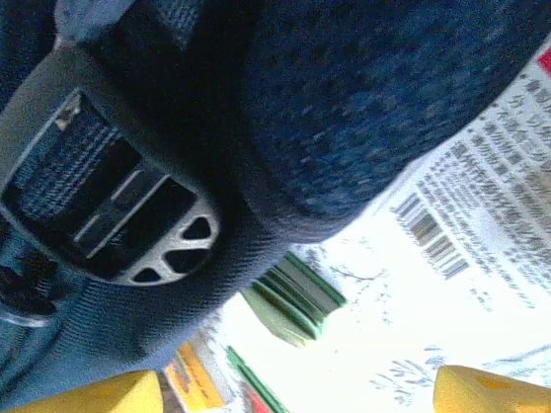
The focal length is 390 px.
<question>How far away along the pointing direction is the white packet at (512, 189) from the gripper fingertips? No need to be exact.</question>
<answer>~3 centimeters</answer>
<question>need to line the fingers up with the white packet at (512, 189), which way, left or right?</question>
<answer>Right</answer>
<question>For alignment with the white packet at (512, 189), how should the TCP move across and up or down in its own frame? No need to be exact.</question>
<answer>Right by 6 centimeters and up by 4 centimeters</answer>
